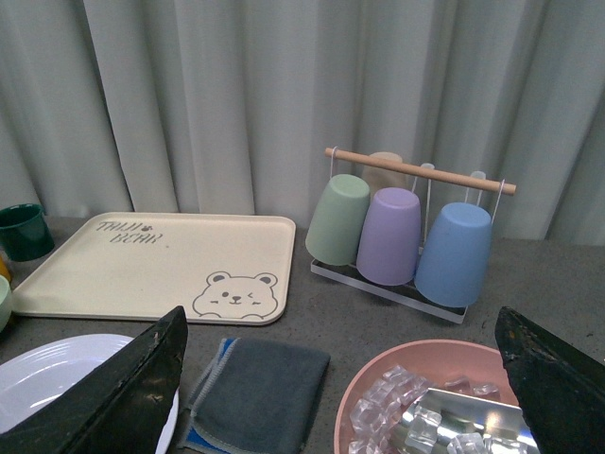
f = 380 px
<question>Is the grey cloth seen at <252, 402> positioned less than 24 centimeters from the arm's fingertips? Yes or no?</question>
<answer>no</answer>
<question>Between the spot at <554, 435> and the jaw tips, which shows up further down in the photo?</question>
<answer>the spot at <554, 435></answer>
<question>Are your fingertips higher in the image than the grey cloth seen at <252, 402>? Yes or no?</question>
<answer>yes</answer>
